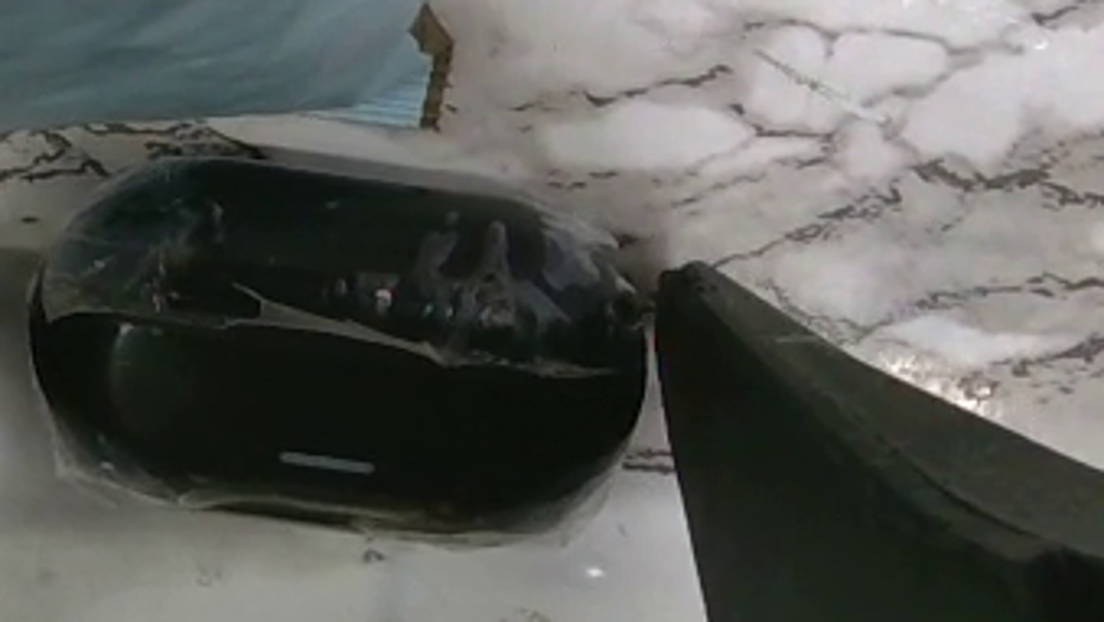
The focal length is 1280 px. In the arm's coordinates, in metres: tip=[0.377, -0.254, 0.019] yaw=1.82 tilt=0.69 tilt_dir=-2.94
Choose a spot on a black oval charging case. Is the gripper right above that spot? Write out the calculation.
Black oval charging case: pixel (369, 353)
Where the gripper would land: (319, 293)
Error right in the picture ~ 0.005 m
Error up in the picture ~ 0.000 m
Picture right, in the arm's axes = (cos(yaw), sin(yaw)) = (cos(1.82), sin(1.82)) = (-0.247, 0.969)
Picture up, in the arm's axes = (-sin(yaw), cos(yaw)) = (-0.969, -0.247)
Move = error right * picture right + error up * picture up = 0.005 * (-0.247, 0.969) + 0.000 * (-0.969, -0.247) = (-0.001, 0.005) m
Target = tip + move = (0.377, -0.254) + (-0.001, 0.005) = (0.376, -0.249) m
Length of the move = sqrt((-0.001)**2 + 0.005**2) = 0.005 m
Lined up (within 0.02 m)? 0.005 < 0.02, so yes
